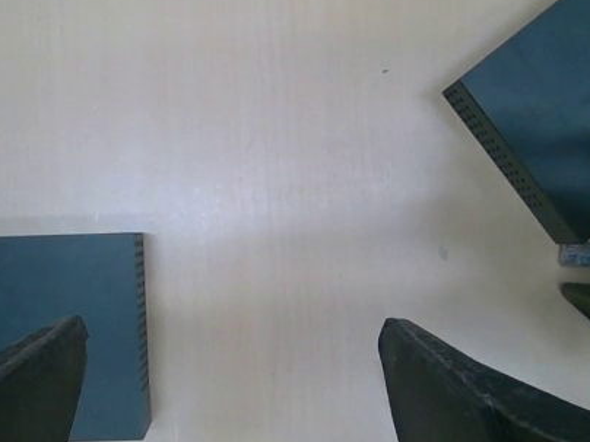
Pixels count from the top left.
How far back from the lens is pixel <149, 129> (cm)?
I'd say 28.8 cm.
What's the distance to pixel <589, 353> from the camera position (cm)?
Its depth is about 30.4 cm.
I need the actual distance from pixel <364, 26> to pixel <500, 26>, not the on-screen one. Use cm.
~6.9 cm
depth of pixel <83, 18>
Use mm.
Roughly 286 mm from the viewpoint.
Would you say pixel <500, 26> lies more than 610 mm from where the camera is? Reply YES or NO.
NO.
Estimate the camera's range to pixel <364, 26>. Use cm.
Somewhere near 29.8 cm.
